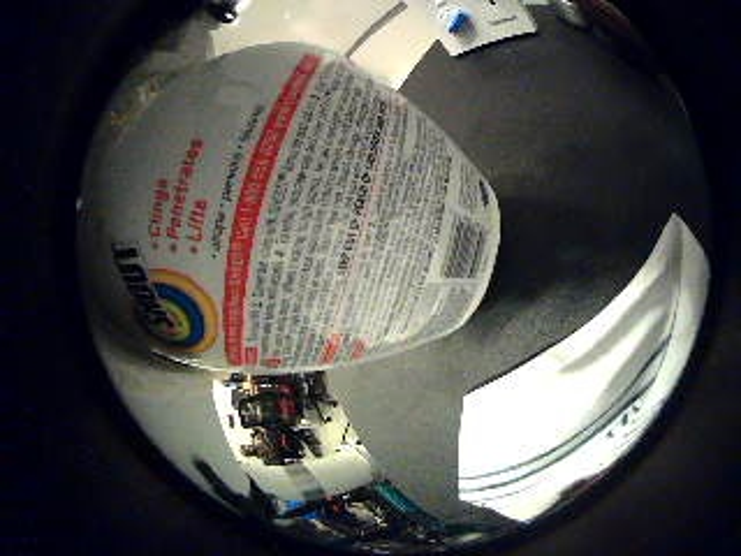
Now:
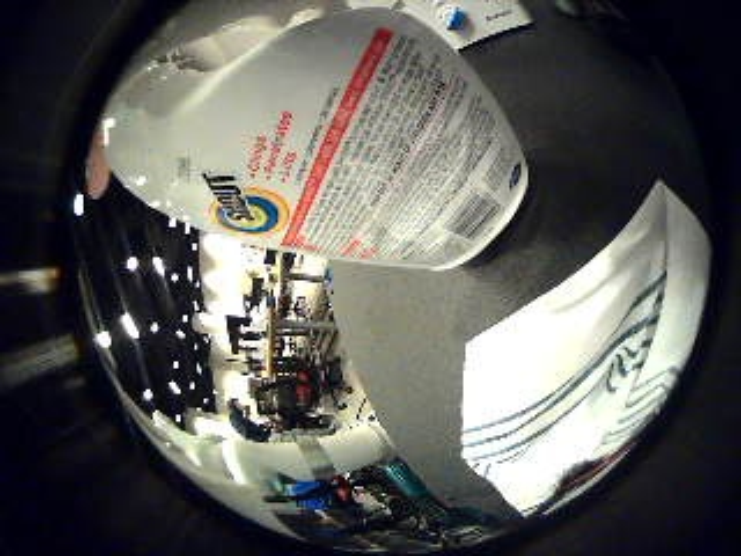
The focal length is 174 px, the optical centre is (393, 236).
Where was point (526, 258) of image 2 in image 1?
[529, 309]
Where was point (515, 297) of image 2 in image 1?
[514, 352]
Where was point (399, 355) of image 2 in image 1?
[382, 397]
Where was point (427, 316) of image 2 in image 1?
[412, 362]
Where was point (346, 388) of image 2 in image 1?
[330, 401]
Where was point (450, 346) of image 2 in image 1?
[438, 396]
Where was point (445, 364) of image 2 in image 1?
[433, 413]
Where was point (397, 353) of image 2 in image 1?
[379, 394]
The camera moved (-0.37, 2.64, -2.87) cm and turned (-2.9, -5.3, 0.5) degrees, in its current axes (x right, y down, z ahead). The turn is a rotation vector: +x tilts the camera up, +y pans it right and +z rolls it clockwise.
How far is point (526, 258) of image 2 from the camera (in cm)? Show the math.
Same point in image 1: (529, 309)
Lens distortion: too large to triangulate
Depth by eye ~ 11.3 cm
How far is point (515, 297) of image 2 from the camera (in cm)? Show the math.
Same point in image 1: (514, 352)
Lens distortion: too large to triangulate
Depth by eye ~ 11.3 cm
